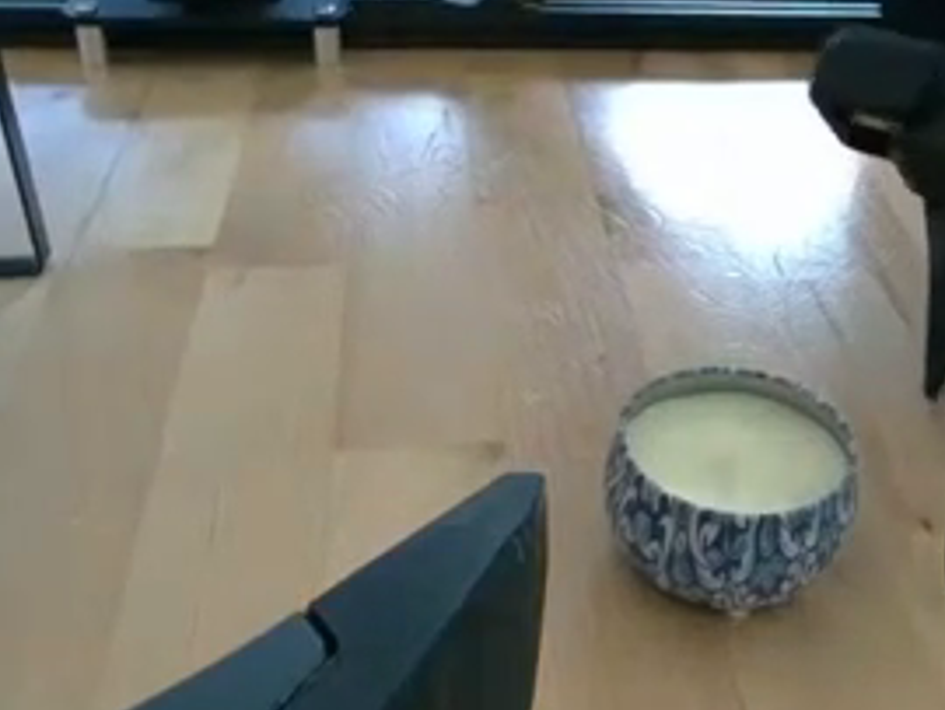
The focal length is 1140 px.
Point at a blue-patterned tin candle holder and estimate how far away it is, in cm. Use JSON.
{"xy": [736, 449], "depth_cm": 28.3}
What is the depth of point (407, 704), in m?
0.065
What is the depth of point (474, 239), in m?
0.418
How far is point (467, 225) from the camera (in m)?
0.425
